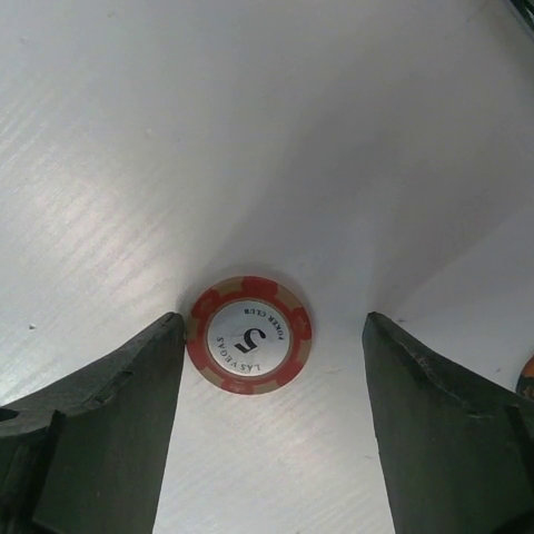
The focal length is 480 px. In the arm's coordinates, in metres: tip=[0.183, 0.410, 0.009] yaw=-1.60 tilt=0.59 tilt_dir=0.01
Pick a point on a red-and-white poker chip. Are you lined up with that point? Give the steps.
Red-and-white poker chip: pixel (247, 322)
Where the gripper would land: (274, 319)
Gap right in the image ≈ -0.009 m
Gap up in the image ≈ -0.001 m
Image right, in the arm's axes = (cos(yaw), sin(yaw)) = (cos(-1.60), sin(-1.60)) = (-0.029, -1.000)
Image up, in the arm's axes = (-sin(yaw), cos(yaw)) = (1.000, -0.029)
Move = gap right * image right + gap up * image up = -0.009 * (-0.029, -1.000) + (-0.001) * (1.000, -0.029) = (-0.001, 0.009) m
New position = tip + move = (0.183, 0.410) + (-0.001, 0.009) = (0.182, 0.419) m
Distance to move = sqrt((-0.001)^2 + 0.009^2) = 0.009 m
Lined up (within 0.02 m)? 0.009 < 0.02, so yes
